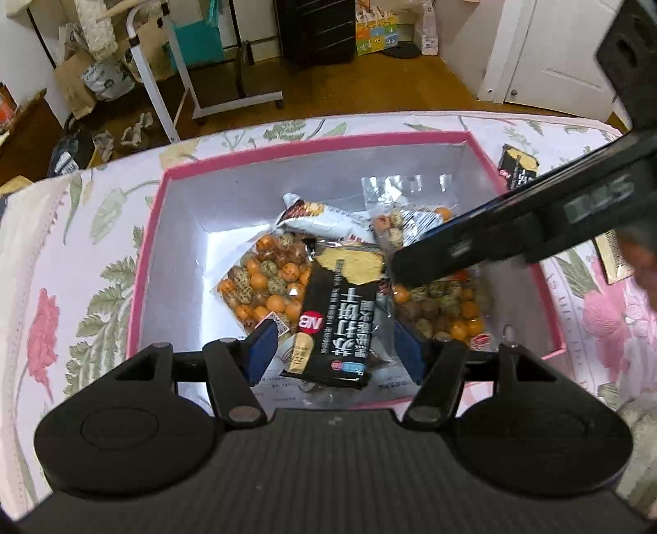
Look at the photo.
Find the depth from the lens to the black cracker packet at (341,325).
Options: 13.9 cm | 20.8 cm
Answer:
20.8 cm
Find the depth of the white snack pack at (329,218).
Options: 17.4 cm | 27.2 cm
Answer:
27.2 cm
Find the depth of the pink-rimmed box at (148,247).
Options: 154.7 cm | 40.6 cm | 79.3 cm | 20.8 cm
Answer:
20.8 cm
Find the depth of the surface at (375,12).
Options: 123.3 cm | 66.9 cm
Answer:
123.3 cm
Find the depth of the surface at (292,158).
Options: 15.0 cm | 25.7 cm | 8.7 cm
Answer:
25.7 cm
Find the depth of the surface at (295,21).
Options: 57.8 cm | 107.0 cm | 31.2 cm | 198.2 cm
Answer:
107.0 cm
